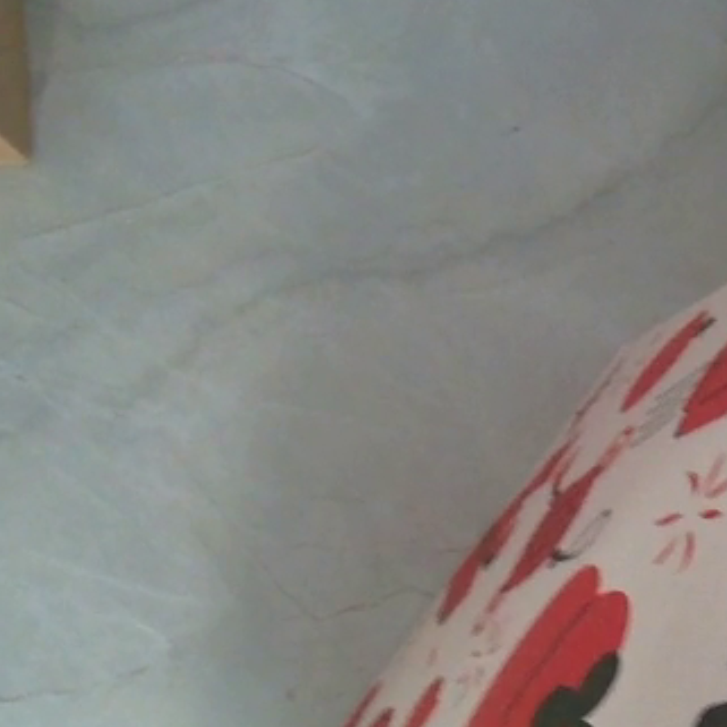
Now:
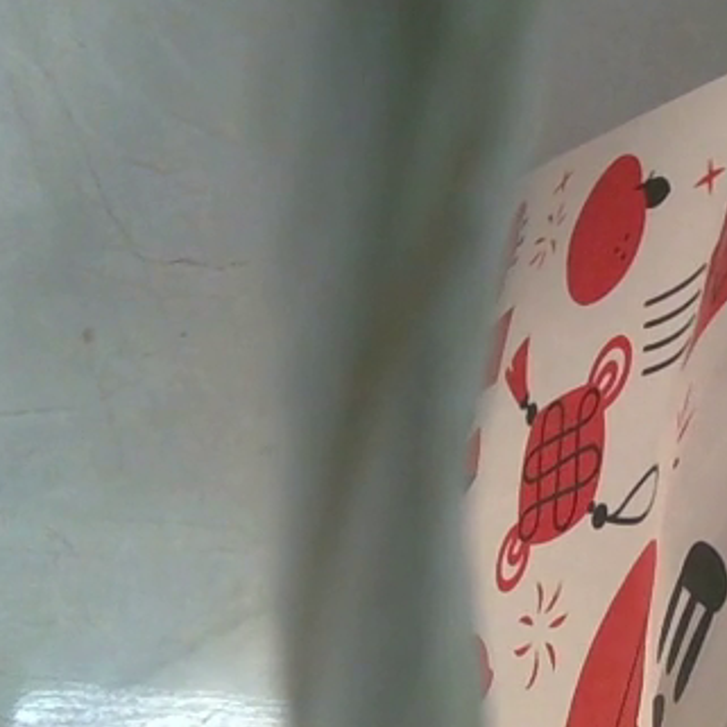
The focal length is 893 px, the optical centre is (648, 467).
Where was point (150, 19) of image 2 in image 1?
[275, 430]
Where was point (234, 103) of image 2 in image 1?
[353, 470]
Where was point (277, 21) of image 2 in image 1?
[368, 393]
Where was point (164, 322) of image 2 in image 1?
[346, 664]
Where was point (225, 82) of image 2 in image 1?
[342, 456]
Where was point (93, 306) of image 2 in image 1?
[290, 670]
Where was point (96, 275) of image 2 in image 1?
[286, 645]
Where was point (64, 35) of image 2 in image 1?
[218, 468]
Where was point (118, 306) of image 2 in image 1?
[309, 664]
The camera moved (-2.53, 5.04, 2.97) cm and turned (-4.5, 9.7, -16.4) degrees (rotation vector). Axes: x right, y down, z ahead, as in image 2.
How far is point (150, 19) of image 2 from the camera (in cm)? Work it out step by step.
Match in image 1: (275, 430)
Lens distortion: small
With the camera's turn undone = (275, 430) rotated by (4.5, -9.7, 16.4) degrees = (118, 216)
Parallax in y = 216 - 19 = 197 px
Pixels from centre = 216 - 467 = -251 px
Depth = (focal length · move down - pixels from centre · move ahead) / parallax = (893 · 5.04 - (-251) · 2.97) / 197 = (4500.72 - (-745.47)) / 197 = 5246.19 / 197 = 26.6 cm
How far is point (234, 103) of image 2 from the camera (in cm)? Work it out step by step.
Match in image 1: (353, 470)
Lens distortion: small
With the camera's turn undone = (353, 470) rotated by (4.5, -9.7, 16.4) degrees = (196, 285)
Parallax in y = 285 - 103 = 182 px
Pixels from centre = 285 - 467 = -182 px
Depth = (focal length · move down - pixels from centre · move ahead) / parallax = (893 · 5.04 - (-182) · 2.97) / 182 = (4500.72 - (-540.54)) / 182 = 5041.26 / 182 = 27.7 cm
